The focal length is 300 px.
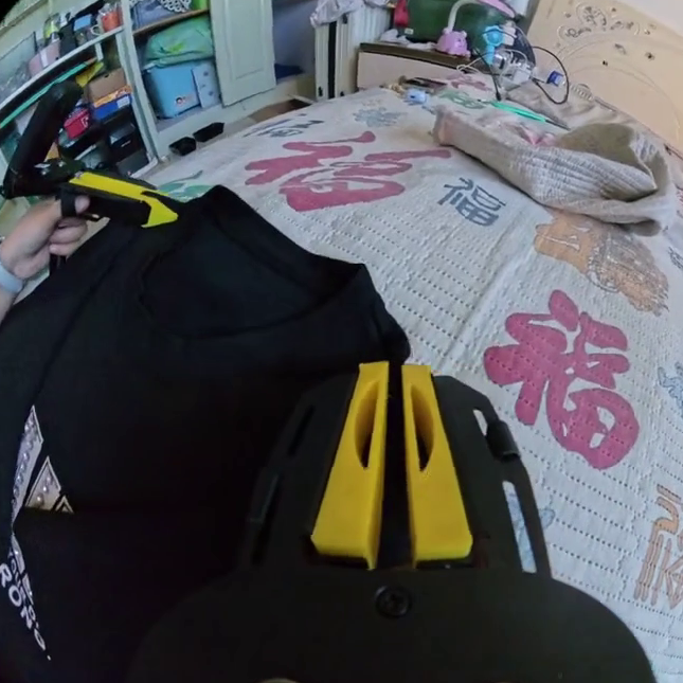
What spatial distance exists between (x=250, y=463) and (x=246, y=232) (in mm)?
177

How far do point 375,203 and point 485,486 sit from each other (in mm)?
262

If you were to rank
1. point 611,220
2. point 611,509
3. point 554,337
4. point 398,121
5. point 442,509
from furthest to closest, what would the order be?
point 398,121 → point 611,220 → point 554,337 → point 611,509 → point 442,509

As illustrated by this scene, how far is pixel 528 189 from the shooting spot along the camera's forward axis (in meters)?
0.27

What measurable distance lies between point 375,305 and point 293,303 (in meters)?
0.05

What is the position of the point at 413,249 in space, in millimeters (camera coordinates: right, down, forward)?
(56, -75, 231)

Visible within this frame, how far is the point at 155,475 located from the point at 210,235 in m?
0.19

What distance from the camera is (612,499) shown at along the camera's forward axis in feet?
0.38

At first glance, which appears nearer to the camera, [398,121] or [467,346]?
[467,346]

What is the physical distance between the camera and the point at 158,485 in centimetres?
14.2

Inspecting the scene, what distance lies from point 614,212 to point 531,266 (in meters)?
0.16

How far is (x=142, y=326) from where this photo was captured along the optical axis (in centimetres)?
19.5

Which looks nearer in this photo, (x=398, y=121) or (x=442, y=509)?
(x=442, y=509)

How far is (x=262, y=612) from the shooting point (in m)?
0.04

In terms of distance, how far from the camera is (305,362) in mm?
175

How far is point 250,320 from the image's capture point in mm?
192

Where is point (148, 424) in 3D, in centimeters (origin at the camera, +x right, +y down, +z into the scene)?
(-11.9, 4.6, 16.0)

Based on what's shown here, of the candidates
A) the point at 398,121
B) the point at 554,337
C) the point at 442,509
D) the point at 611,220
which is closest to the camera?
the point at 442,509

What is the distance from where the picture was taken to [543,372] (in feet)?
0.55

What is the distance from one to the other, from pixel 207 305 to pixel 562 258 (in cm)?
30.4

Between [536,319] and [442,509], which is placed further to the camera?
[536,319]

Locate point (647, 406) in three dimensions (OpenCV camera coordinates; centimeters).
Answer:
(22.7, 4.3, 14.1)

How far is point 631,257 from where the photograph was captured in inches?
9.07
